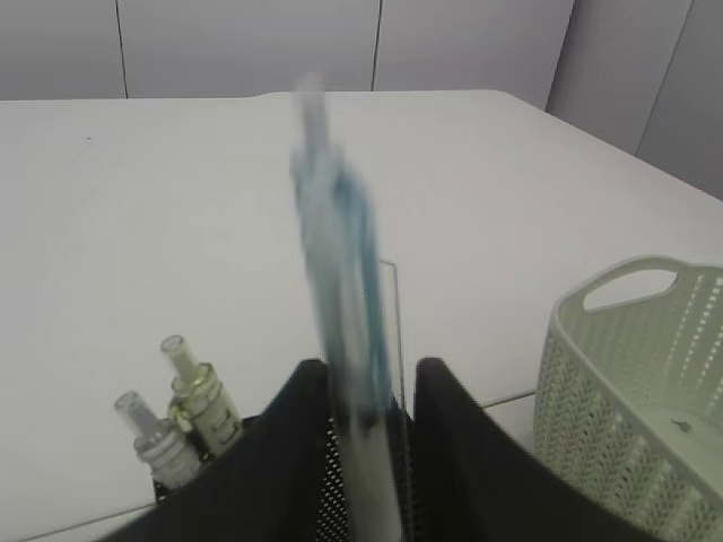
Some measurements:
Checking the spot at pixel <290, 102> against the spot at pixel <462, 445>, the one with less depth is the spot at pixel <462, 445>.
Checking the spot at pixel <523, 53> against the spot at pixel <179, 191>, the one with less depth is the spot at pixel <179, 191>.
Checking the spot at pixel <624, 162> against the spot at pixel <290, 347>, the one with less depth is the spot at pixel <290, 347>.
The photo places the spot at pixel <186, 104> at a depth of 70.2 cm.
